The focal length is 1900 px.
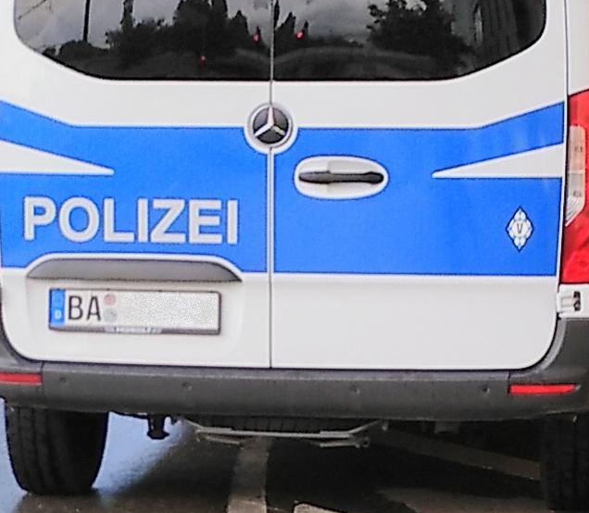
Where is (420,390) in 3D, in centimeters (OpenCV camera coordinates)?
(38, 40, 577)

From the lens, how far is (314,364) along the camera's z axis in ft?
19.1

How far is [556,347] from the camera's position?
18.8 feet

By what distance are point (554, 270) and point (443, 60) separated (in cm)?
71

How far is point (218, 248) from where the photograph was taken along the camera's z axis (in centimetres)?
581

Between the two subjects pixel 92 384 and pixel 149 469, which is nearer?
pixel 92 384

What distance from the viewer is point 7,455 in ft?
23.2

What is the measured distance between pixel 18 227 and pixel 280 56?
98cm

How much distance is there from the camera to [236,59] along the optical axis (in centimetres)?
578

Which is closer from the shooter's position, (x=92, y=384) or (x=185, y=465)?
(x=92, y=384)

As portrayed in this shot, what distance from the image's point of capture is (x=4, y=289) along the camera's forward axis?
5987mm

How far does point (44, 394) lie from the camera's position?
6.00m

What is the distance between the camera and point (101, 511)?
255 inches

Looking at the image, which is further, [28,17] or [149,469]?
[149,469]

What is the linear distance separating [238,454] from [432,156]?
84.5 inches

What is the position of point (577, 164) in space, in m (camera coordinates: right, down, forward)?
(0.85, -0.28, 5.68)

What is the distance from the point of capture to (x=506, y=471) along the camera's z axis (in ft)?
23.1

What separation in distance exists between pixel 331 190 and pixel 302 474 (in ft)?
5.32

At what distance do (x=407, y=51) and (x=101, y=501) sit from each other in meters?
2.02

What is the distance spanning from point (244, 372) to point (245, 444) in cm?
175

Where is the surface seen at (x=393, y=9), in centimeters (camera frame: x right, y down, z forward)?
(30, -74, 571)
